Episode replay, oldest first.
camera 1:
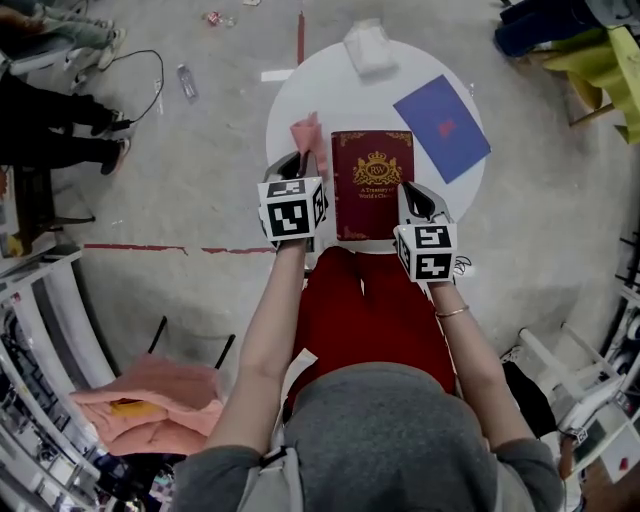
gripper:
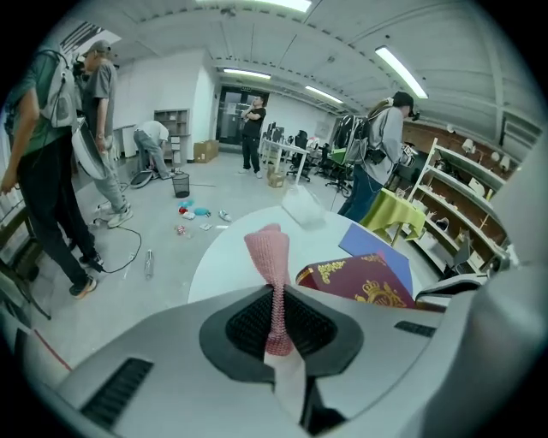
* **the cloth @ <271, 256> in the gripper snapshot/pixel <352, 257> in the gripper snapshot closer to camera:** cloth @ <271, 256> in the gripper snapshot
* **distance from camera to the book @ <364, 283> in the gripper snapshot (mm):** 144
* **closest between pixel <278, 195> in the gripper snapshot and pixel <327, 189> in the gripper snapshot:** pixel <278, 195> in the gripper snapshot
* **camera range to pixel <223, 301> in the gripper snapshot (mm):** 69
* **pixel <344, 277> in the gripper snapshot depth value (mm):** 149
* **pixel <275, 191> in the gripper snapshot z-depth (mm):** 2210
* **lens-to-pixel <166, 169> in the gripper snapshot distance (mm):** 1769
